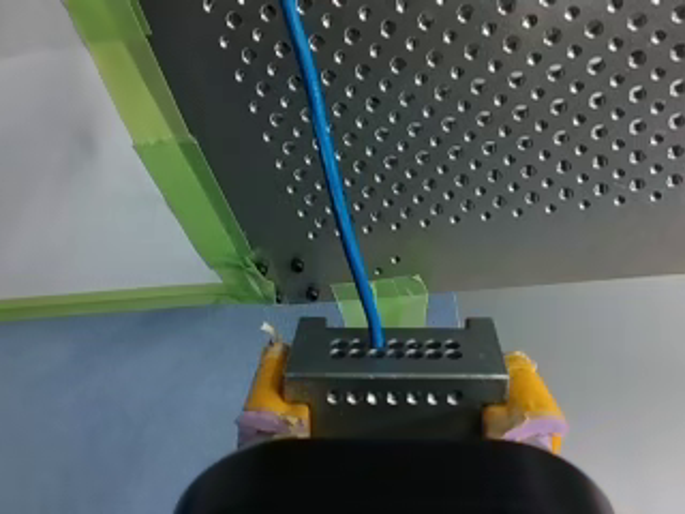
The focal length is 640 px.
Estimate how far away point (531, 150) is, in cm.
37.1
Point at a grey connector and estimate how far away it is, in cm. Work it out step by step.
Position in the image: (392, 360)
Edge pixels: (285, 378), (508, 378)
Span in the image = 508 − 285 = 223 px
True span ≈ 4.0 cm
Distance from the camera = focal length × true span / span in the image = 640 × 4.0 / 223 = 11.5 cm
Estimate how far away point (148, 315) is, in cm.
62.3
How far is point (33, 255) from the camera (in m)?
0.508
